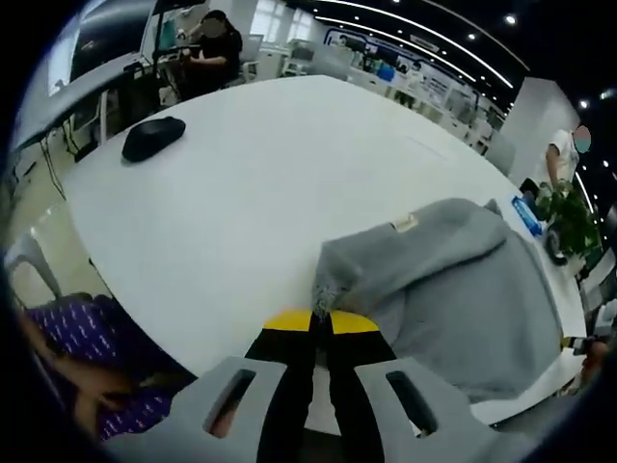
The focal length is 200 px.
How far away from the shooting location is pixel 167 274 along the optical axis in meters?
0.115

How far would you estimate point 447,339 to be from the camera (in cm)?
11.5

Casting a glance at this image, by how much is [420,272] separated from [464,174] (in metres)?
0.456

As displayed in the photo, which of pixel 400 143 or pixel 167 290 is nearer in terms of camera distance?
pixel 167 290

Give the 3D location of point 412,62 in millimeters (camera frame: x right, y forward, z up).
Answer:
(2579, 3824, 4354)

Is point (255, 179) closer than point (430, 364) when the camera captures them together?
No

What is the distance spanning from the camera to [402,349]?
111 mm

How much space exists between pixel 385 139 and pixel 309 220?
30.7 centimetres

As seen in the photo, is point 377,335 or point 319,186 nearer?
point 377,335

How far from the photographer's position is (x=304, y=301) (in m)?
0.133

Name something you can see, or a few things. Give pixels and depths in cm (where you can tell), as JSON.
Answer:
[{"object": "grey towel", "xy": [462, 288], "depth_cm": 14.7}, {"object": "white table", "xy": [269, 174], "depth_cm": 21.4}, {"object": "person", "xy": [217, 49]}, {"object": "black mouse", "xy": [154, 137], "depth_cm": 17.4}, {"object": "small label", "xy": [403, 224], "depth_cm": 19.2}, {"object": "purple sleeve", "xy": [92, 337]}]

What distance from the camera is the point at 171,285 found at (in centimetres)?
11.1

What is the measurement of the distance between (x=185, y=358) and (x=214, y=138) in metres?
0.260

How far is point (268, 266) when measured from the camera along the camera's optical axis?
144mm

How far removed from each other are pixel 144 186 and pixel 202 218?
94 millimetres

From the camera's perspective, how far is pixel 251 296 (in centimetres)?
12.5

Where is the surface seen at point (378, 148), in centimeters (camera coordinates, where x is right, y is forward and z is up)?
(11.0, 34.2, 13.4)

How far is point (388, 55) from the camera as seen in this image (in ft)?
12.446
